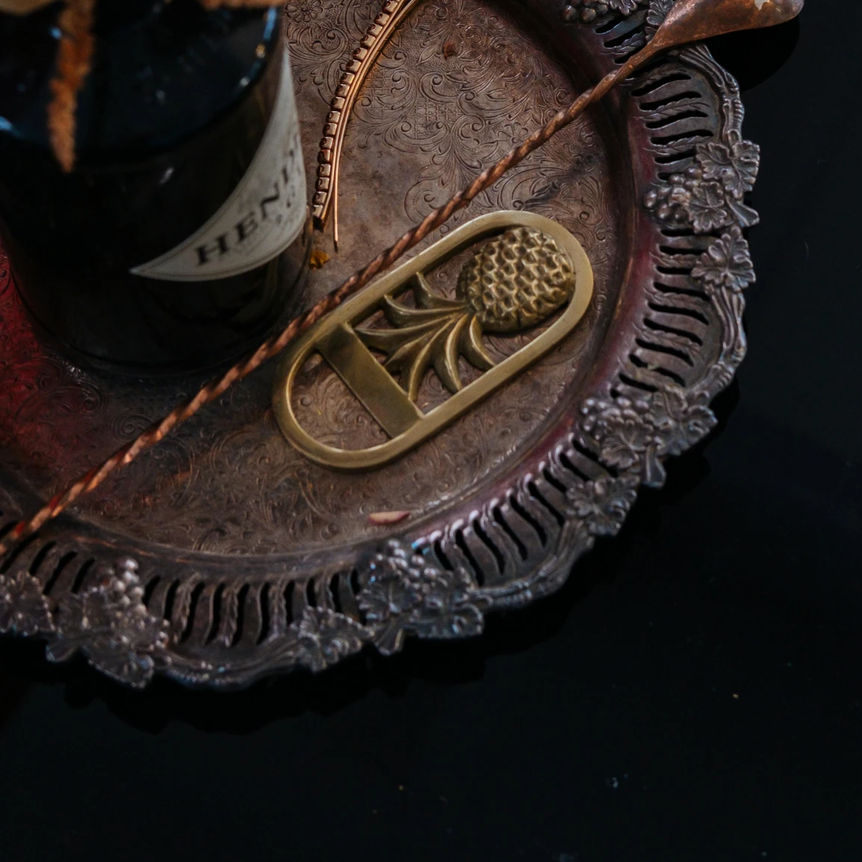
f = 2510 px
> What would you say the width of the gold bottle opener is?
4.6cm
> What's the distance to the gold bottle opener from the camera position?
73.6cm
